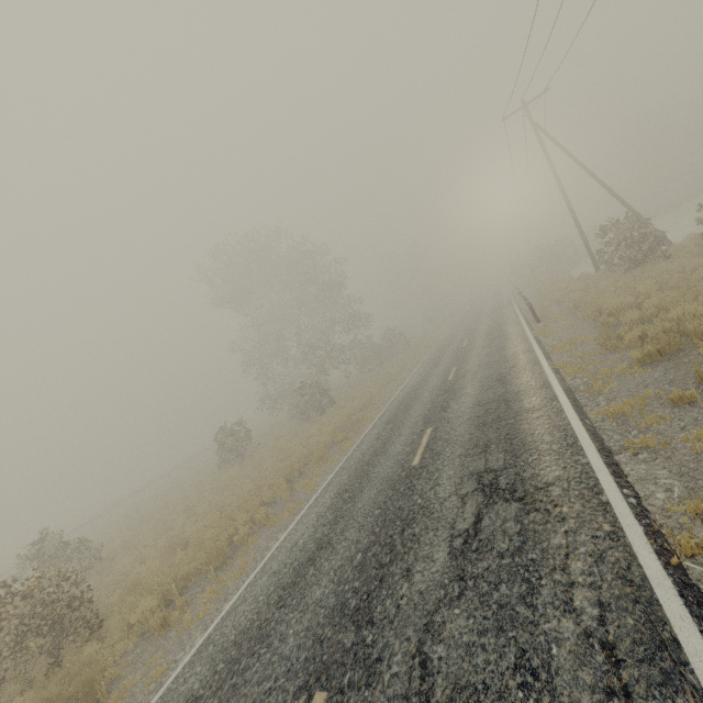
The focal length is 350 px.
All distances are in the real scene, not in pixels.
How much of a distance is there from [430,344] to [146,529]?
2720cm

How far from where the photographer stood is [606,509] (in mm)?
4574

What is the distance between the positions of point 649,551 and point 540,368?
26.1 feet

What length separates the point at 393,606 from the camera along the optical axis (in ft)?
15.4

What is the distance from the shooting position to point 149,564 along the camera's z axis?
1281cm

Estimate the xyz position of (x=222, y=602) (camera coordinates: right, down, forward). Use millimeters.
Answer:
(-2857, 5556, 7781)

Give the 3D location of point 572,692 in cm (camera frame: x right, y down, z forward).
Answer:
(183, 282, 291)

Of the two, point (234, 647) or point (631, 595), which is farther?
point (234, 647)

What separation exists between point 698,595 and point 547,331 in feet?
45.2

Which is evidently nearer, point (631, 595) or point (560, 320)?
point (631, 595)

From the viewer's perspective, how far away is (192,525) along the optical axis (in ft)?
48.6

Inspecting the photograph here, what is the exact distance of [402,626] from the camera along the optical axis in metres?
4.33

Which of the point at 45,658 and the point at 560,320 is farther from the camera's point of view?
the point at 560,320

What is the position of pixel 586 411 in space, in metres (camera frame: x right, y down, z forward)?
(4.96, 1.27, 7.43)

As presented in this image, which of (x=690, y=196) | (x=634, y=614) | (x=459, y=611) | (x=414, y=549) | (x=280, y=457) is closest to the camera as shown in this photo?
(x=634, y=614)

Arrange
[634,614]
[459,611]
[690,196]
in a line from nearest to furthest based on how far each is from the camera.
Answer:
[634,614], [459,611], [690,196]

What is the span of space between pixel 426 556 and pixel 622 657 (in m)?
2.66

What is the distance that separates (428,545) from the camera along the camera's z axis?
554 centimetres

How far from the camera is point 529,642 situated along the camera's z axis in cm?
345

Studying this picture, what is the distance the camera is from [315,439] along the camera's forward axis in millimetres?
17438

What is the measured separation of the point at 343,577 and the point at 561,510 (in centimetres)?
359

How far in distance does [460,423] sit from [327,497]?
14.0ft
